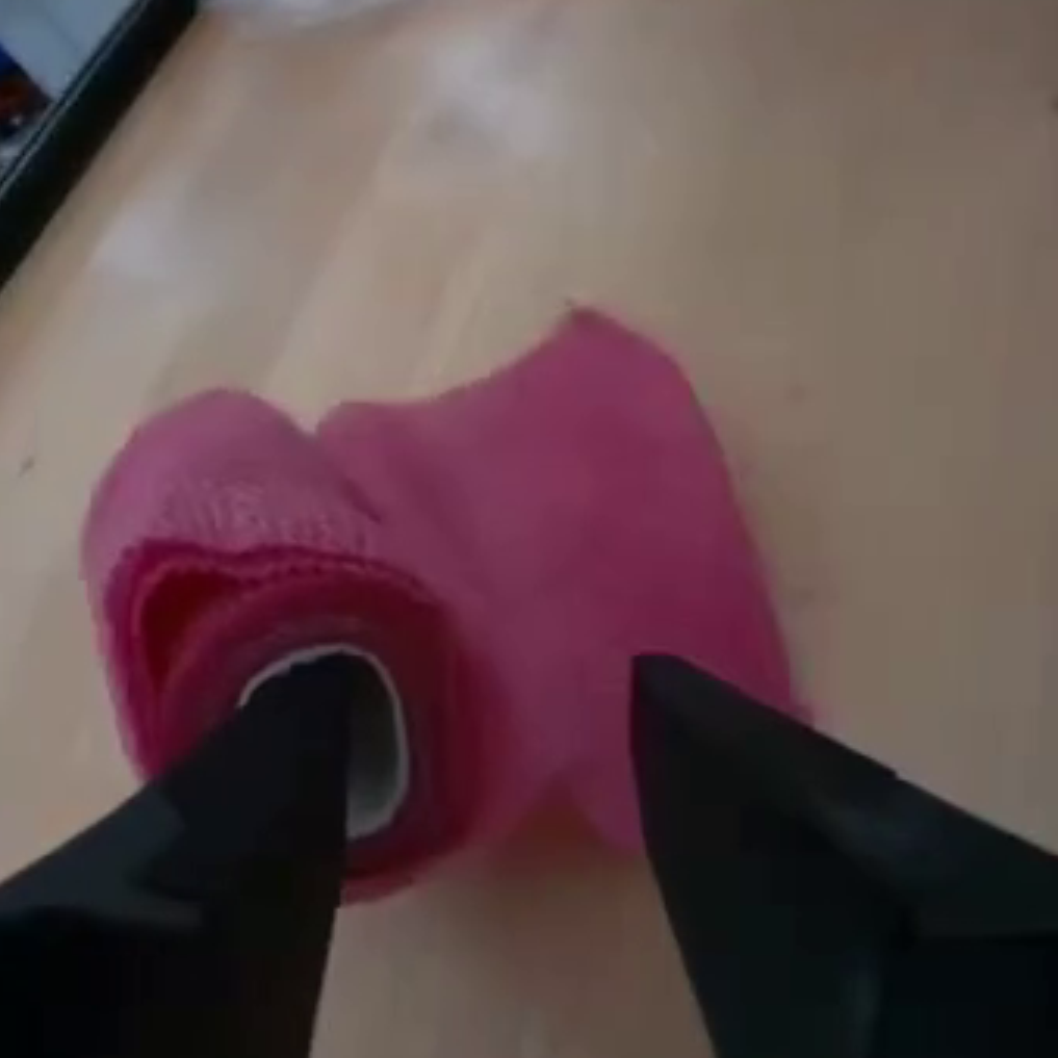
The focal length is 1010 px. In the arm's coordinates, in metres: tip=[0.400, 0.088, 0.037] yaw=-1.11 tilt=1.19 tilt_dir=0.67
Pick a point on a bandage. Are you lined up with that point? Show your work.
Bandage: at (438, 631)
Where the gripper would land, going straight down: (608, 848)
Gap right in the picture ≈ -0.004 m
Gap up in the picture ≈ 0.006 m
Picture right, in the arm's axes = (cos(yaw), sin(yaw)) = (cos(-1.11), sin(-1.11)) = (0.445, -0.896)
Picture up, in the arm's axes = (-sin(yaw), cos(yaw)) = (0.896, 0.445)
Move = gap right × picture right + gap up × picture up = -0.004 × (0.445, -0.896) + 0.006 × (0.896, 0.445) = (0.004, 0.006) m
Goal = tip + move = (0.400, 0.088) + (0.004, 0.006) = (0.404, 0.094) m
Distance to move = √(0.004² + 0.006²) = 0.007 m
Lined up (within 0.02 m)? 0.007 < 0.02, so yes
